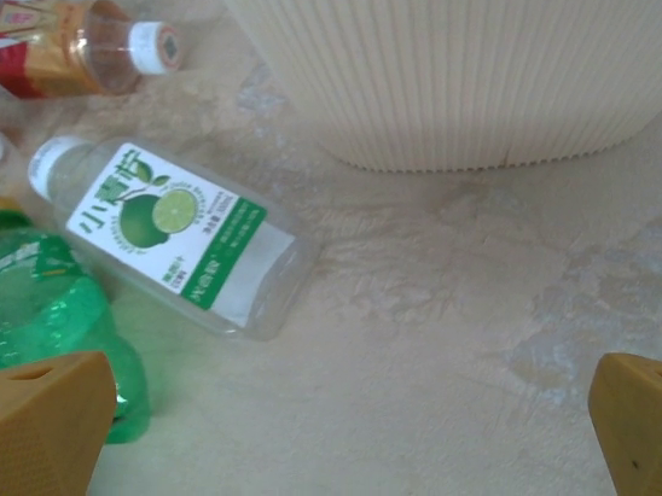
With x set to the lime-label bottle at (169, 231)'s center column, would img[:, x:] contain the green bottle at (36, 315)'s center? no
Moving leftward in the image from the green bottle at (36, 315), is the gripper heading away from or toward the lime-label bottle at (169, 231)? away from
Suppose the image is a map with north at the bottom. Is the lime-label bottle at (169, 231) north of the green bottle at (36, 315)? no
